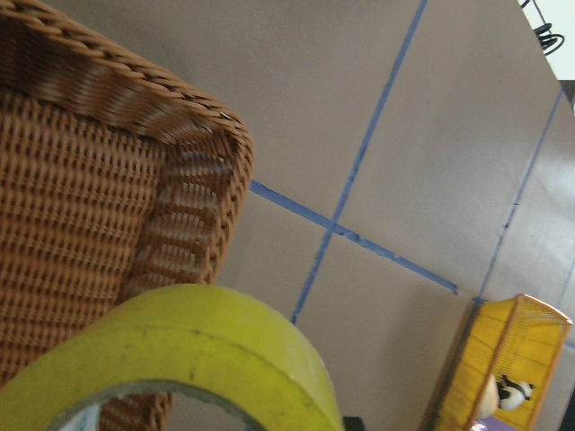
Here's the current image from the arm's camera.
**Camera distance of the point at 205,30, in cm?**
roughly 31.9 centimeters

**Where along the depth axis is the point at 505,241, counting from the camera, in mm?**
roughly 727 millimeters

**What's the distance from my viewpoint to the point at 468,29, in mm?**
roughly 523 millimeters

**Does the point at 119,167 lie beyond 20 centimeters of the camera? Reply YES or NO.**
YES

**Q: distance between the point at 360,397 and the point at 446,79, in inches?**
roughly 16.8 inches

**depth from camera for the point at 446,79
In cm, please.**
roughly 51.8 centimeters

